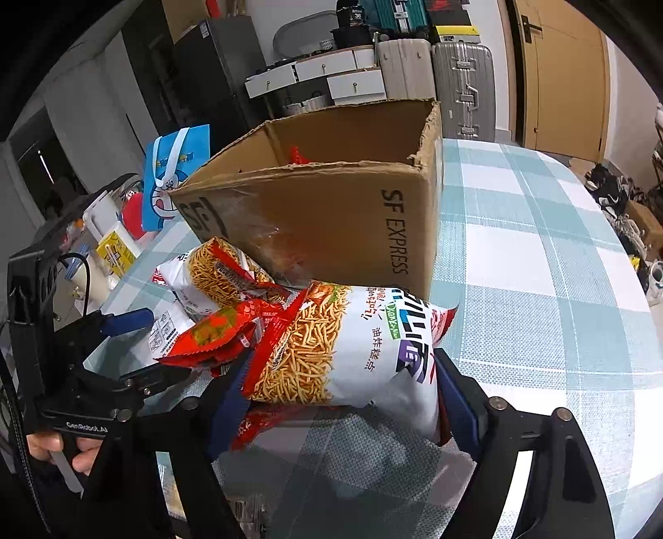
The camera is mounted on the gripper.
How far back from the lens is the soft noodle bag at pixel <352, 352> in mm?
103
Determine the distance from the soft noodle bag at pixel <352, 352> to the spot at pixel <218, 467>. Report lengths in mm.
129
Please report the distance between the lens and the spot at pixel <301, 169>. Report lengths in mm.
113
